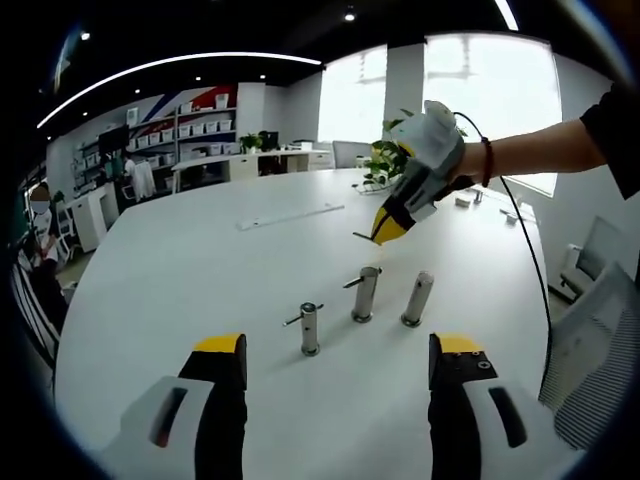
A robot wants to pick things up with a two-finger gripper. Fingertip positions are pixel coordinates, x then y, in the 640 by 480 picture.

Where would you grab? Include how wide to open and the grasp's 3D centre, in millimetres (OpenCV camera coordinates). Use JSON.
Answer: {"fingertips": [[356, 276], [380, 314]], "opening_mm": 64, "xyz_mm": [38, 55, 223]}

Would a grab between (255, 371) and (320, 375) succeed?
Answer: No

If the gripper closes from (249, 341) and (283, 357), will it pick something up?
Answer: No

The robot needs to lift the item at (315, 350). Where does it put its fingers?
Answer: [[292, 324], [326, 336]]

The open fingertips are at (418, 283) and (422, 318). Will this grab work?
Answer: Yes

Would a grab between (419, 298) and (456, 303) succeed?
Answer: No

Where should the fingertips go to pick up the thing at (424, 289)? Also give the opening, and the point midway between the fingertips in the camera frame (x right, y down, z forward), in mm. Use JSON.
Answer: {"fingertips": [[395, 296], [440, 301]], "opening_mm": 54, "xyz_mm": [95, 62, 216]}

